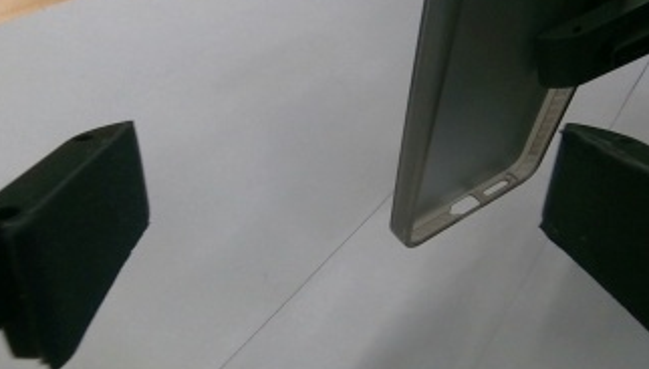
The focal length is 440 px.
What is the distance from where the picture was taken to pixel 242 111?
0.303 metres

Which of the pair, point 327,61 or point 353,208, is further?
point 327,61

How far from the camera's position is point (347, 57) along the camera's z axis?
360mm

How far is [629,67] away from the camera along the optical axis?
422mm

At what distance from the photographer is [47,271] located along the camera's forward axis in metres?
0.062

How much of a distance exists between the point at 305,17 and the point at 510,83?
0.882 ft

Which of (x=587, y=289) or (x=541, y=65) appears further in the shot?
(x=587, y=289)

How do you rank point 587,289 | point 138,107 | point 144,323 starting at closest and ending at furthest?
1. point 144,323
2. point 587,289
3. point 138,107

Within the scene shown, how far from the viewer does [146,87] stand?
11.92 inches

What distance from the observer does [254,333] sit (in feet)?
0.699

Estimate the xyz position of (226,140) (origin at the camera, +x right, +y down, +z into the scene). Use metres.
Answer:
(-0.064, -0.029, 0.285)

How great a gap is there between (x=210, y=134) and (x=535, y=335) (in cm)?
22.6

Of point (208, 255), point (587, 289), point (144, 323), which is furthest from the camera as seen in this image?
point (587, 289)

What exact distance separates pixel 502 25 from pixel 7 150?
10.66 inches

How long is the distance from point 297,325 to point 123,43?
9.84 inches

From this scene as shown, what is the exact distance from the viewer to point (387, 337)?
22.3 centimetres

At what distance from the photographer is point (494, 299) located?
24.6 cm

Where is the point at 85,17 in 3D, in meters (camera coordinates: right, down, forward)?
(-0.188, -0.132, 0.338)

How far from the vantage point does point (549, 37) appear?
0.469ft

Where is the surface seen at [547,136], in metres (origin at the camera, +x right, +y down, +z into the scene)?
(0.096, -0.021, 0.188)

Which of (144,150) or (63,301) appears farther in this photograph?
(144,150)

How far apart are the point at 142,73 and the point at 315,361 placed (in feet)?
0.757

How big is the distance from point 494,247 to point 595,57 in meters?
0.148
